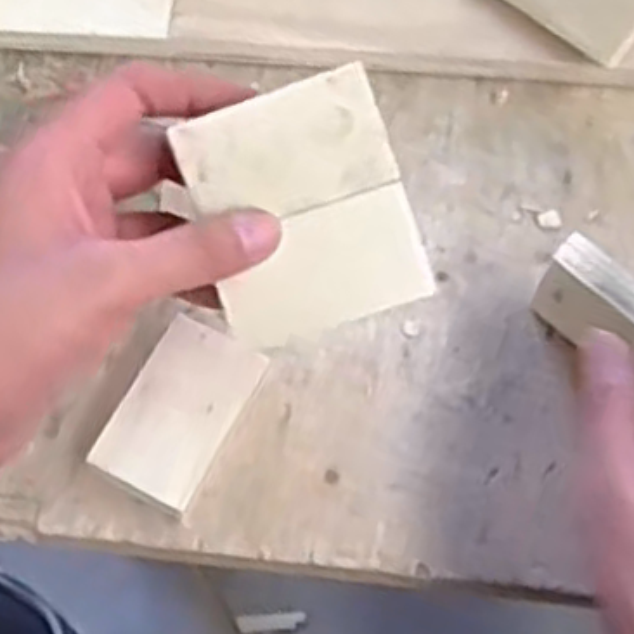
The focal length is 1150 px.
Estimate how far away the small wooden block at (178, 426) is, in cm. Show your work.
Edge pixels: (225, 332), (132, 491)
Real size ≈ 7.8 cm
Apparent size = √((225 − 132)² + (491 − 332)²) = 184 px
Depth = focal length × real size / apparent size = 1150 × 7.8 / 184 = 48.8 cm
